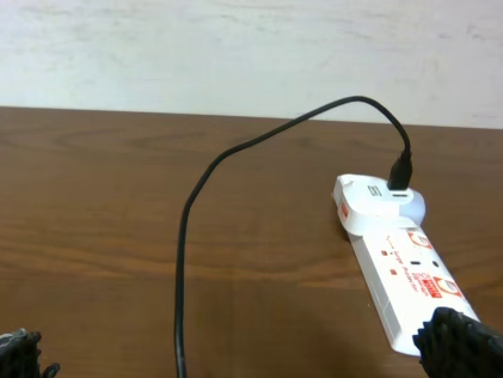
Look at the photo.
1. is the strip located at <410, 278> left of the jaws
No.
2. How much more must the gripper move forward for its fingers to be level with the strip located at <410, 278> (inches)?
~6.7 inches.
